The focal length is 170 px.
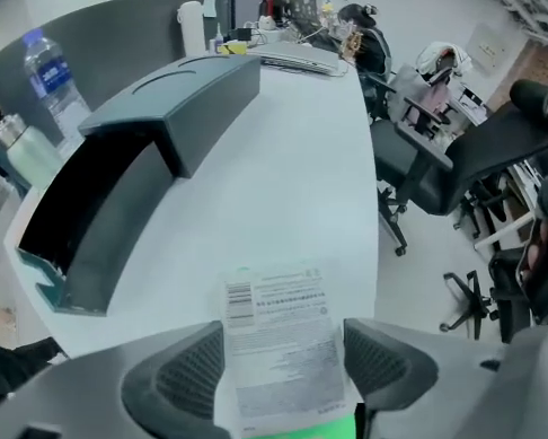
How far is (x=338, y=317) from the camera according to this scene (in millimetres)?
107

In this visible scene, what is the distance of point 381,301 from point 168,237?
1.071 metres

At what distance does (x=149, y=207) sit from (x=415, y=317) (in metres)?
1.301

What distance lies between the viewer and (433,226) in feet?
3.646

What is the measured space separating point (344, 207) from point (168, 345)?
0.548 feet

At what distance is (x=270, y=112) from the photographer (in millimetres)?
247

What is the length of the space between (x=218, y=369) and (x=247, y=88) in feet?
1.068

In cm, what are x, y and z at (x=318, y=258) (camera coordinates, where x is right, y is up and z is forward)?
(3.6, -3.1, 13.0)

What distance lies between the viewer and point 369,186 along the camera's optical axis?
179mm

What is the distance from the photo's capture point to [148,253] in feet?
0.407

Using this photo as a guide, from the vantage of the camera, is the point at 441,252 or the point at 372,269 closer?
the point at 372,269

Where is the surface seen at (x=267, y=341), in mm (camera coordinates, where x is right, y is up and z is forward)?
(-4, -69, 82)

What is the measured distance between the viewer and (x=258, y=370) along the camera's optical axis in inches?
3.11

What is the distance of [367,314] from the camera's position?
0.108 meters

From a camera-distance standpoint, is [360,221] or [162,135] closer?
[162,135]

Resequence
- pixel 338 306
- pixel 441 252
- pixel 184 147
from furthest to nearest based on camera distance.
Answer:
1. pixel 441 252
2. pixel 184 147
3. pixel 338 306

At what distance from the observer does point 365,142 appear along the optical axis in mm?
228

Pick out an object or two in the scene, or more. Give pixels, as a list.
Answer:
- open box [95, 226]
